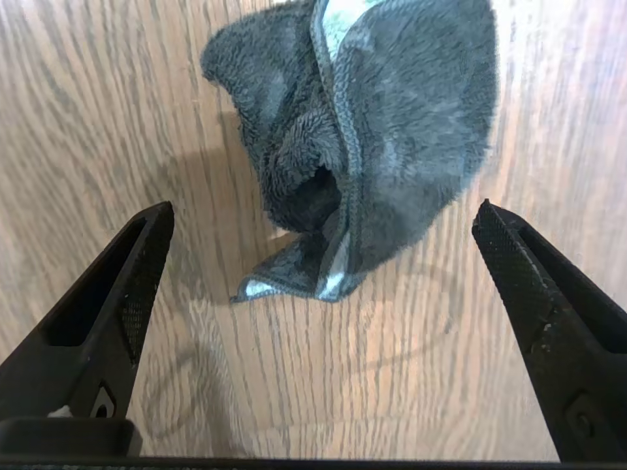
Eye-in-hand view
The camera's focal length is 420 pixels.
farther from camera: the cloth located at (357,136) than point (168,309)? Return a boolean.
False
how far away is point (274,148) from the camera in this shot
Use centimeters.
19.1 cm
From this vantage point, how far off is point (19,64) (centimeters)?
18.7 cm
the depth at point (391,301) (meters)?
0.255 m
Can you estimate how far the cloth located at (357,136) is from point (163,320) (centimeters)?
17.1 cm
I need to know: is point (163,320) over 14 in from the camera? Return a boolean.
False
